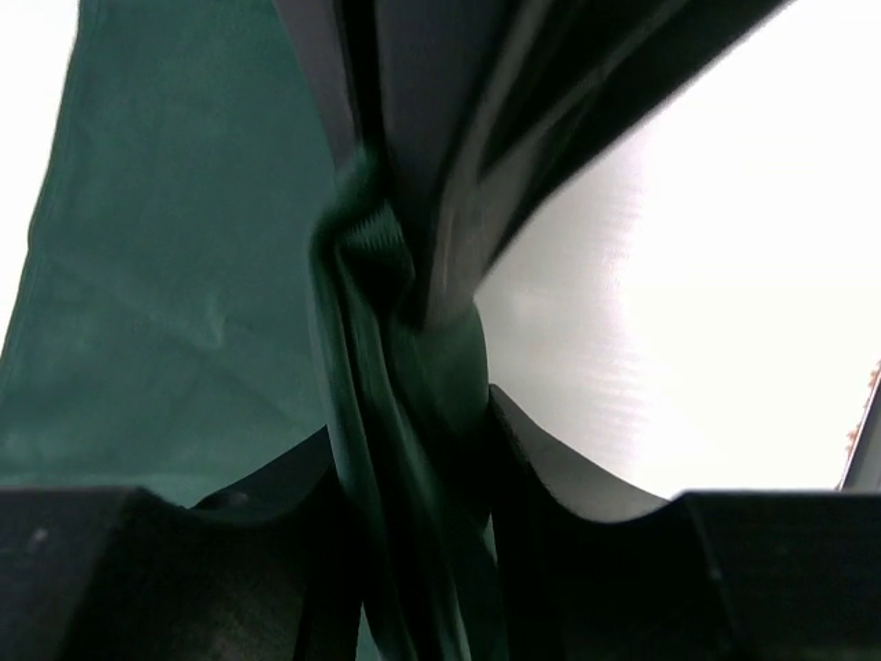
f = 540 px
Tell the distance of the fingers tips to the dark green napkin seen at 157,364. Answer: 111 millimeters
